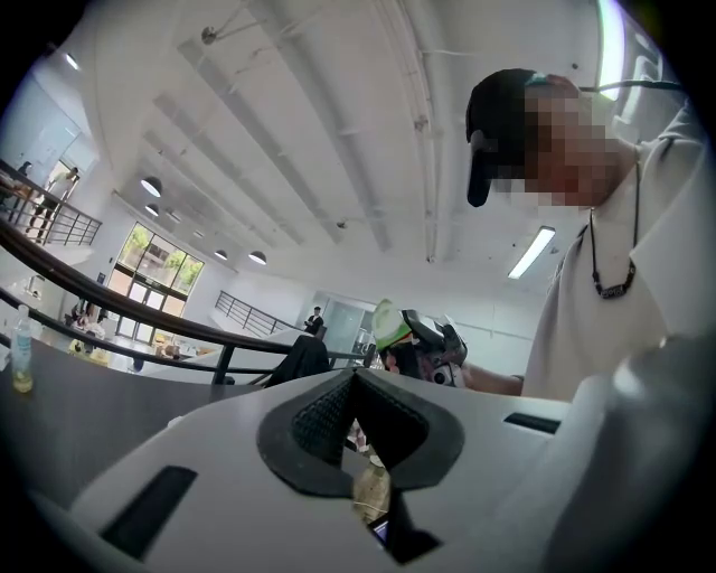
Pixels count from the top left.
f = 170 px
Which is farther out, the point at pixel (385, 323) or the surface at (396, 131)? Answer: surface at (396, 131)
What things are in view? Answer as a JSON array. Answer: ["person", "necklace", "bottle", "railing", "ceiling lights", "windows", "gripper"]
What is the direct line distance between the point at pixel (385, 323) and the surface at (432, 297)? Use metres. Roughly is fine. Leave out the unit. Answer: 3.7
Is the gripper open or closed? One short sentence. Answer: The gripper's jaws look open, with a gap between them.
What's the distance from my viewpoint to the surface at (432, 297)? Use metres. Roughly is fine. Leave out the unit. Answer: 3.5
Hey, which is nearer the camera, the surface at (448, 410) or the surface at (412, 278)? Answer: surface at (448, 410)
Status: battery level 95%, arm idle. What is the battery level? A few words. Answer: Battery at 95%
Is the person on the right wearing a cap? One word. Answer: Yes
